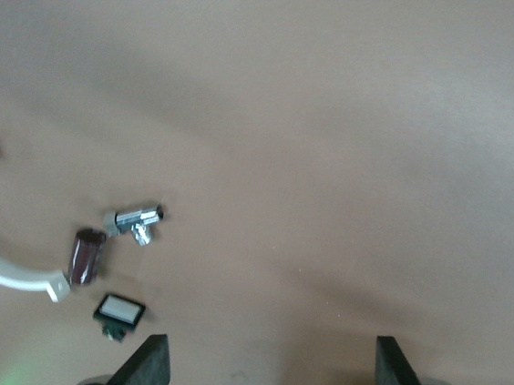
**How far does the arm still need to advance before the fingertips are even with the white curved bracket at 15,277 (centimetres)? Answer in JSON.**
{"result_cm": 23.6}

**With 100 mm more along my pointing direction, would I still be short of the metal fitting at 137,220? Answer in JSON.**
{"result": true}

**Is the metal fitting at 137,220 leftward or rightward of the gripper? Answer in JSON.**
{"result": "left"}

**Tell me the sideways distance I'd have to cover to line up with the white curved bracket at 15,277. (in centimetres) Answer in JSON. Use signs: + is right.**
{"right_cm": -31.1}

